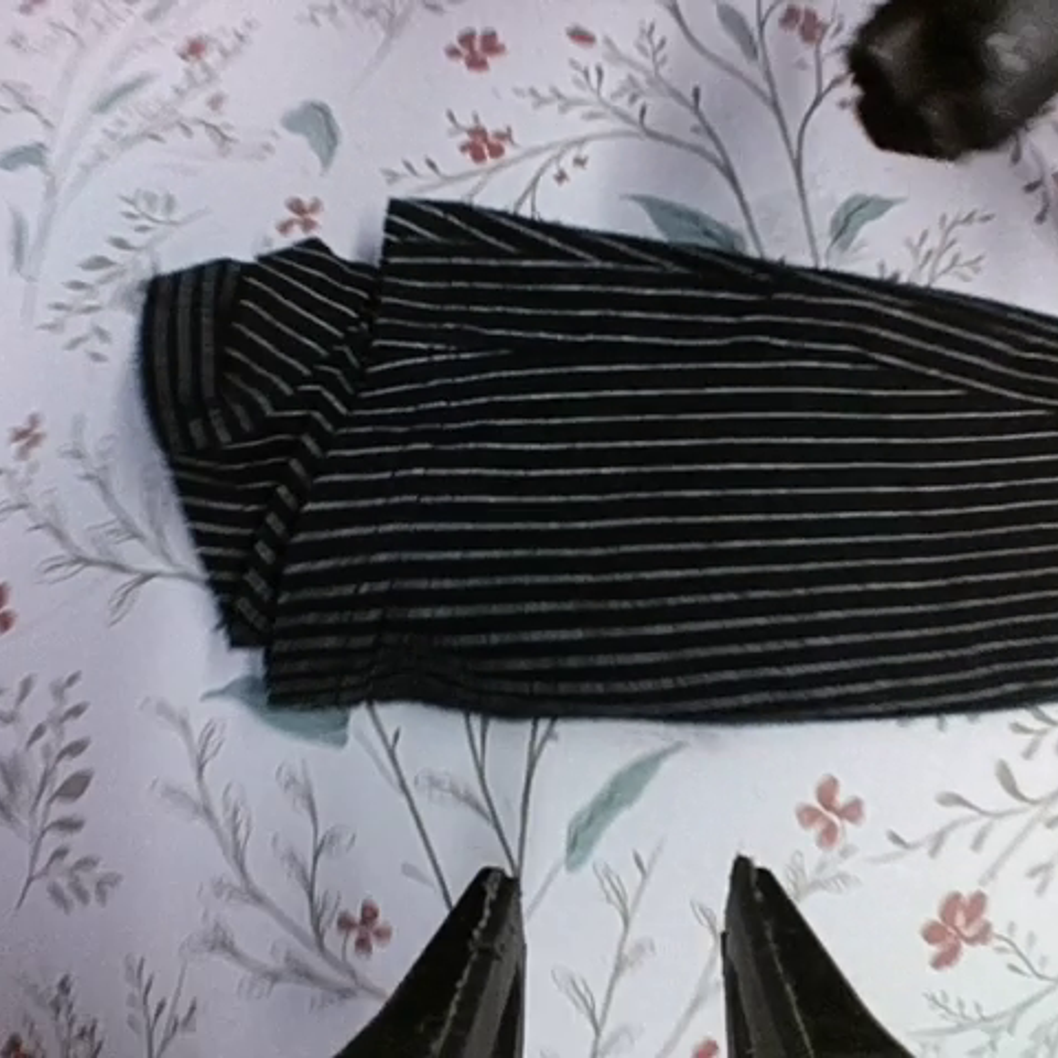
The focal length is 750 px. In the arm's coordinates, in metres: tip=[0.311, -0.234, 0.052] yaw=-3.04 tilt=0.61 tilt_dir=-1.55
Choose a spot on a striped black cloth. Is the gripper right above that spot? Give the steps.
Striped black cloth: at (523, 468)
Where the gripper would land: (611, 813)
Gap right in the picture: about -0.017 m
Gap up in the picture: about 0.069 m
Picture right, in the arm's axes = (cos(yaw), sin(yaw)) = (cos(-3.04), sin(-3.04)) = (-0.995, -0.101)
Picture up, in the arm's axes = (-sin(yaw), cos(yaw)) = (0.101, -0.995)
Move = gap right * picture right + gap up * picture up = -0.017 * (-0.995, -0.101) + 0.069 * (0.101, -0.995) = (0.024, -0.067) m
Target = tip + move = (0.311, -0.234) + (0.024, -0.067) = (0.335, -0.301) m
Length of the move = sqrt(0.024^2 + (-0.067)^2) = 0.071 m
Lined up (within 0.02 m)? 0.071 >= 0.02, so no
